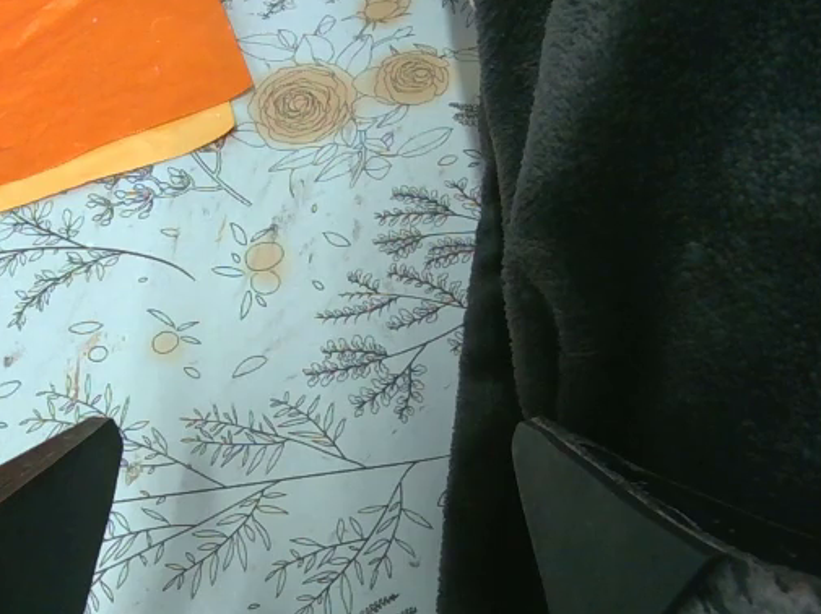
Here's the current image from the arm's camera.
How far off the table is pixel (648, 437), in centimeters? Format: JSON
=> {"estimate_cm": 7.2}
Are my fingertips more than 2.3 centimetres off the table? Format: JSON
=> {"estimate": true}
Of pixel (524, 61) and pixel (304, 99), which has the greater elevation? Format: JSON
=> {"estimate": "pixel (524, 61)"}
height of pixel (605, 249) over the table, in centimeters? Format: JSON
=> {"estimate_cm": 9.1}
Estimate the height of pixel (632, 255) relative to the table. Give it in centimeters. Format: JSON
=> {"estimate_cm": 9.2}
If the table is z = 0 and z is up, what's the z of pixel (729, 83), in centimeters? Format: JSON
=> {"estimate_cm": 11.8}
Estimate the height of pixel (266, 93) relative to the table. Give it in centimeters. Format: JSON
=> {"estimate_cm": 0.0}
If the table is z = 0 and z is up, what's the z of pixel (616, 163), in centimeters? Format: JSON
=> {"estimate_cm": 10.2}
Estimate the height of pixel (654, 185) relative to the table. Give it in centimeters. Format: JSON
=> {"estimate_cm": 10.2}
